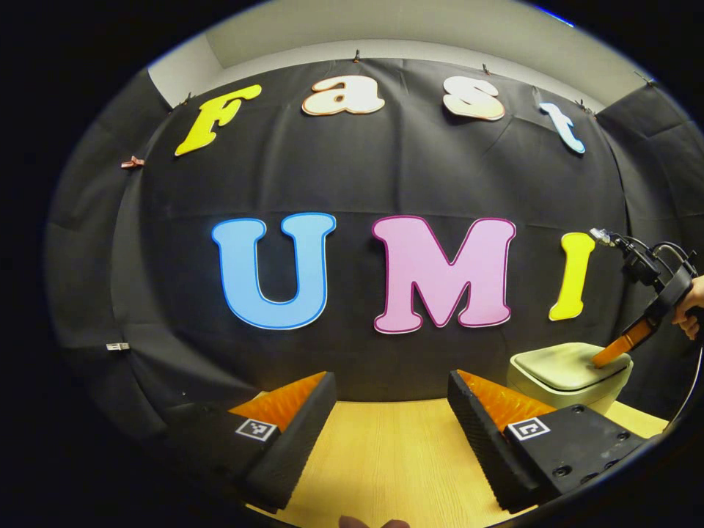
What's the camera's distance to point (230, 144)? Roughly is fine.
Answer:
Looks like 46 cm.
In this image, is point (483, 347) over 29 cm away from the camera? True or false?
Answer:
true
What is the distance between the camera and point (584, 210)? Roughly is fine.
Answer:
Its depth is about 36 cm.
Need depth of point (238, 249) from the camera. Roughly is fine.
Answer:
45 cm.
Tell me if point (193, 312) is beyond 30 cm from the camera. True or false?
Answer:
true
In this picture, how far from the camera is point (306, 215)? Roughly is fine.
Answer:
Roughly 44 cm.
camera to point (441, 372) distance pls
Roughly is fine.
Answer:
Somewhere near 42 cm.
